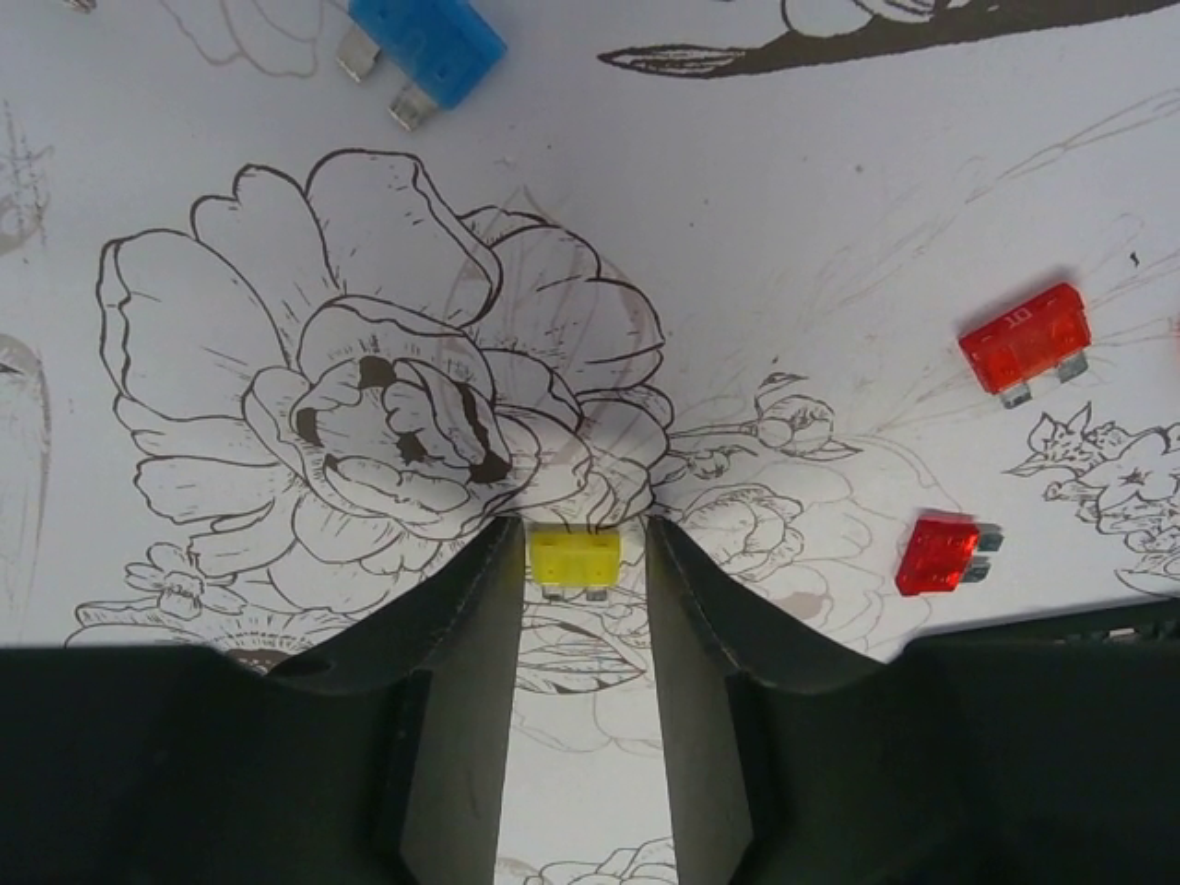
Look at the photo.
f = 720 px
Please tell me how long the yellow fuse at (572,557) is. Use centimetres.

1.9 cm.

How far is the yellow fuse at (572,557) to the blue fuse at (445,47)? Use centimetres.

9.6 cm.

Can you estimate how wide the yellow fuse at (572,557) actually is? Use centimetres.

1.2 cm.

